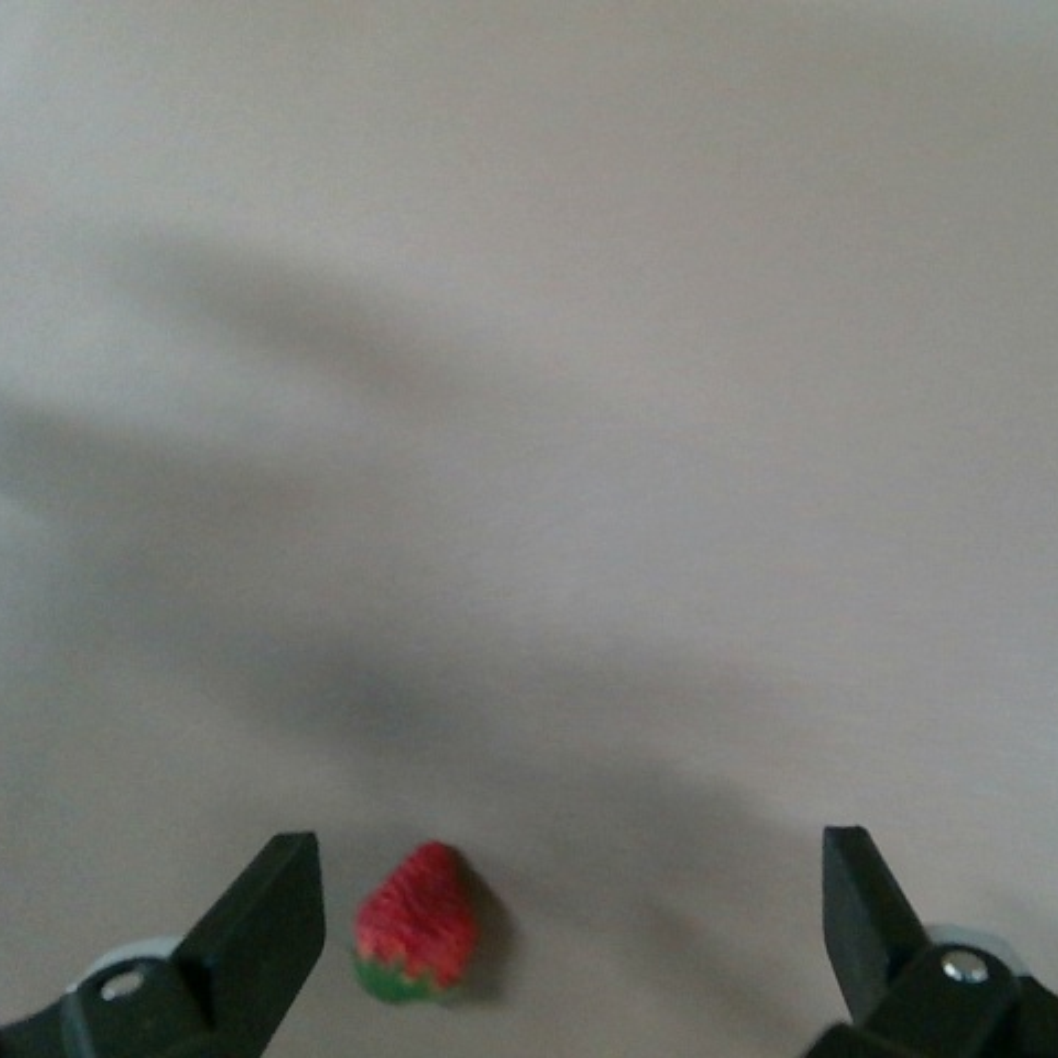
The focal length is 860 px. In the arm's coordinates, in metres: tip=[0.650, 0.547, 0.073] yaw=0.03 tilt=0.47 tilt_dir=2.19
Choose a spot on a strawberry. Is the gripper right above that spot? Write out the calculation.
Strawberry: pixel (417, 922)
Where the gripper would land: (654, 820)
Error right in the image: about -0.062 m
Error up in the image: about -0.024 m
Image right, in the arm's axes = (cos(yaw), sin(yaw)) = (cos(0.03), sin(0.03)) = (1.000, 0.030)
Image up, in the arm's axes = (-sin(yaw), cos(yaw)) = (-0.030, 1.000)
Move = error right * image right + error up * image up = -0.062 * (1.000, 0.030) + (-0.024) * (-0.030, 1.000) = (-0.061, -0.026) m
New position = tip + move = (0.650, 0.547) + (-0.061, -0.026) = (0.589, 0.521) m
Distance to move = sqrt((-0.061)^2 + (-0.026)^2) = 0.066 m
Lined up (within 0.02 m)? 0.066 >= 0.02, so no
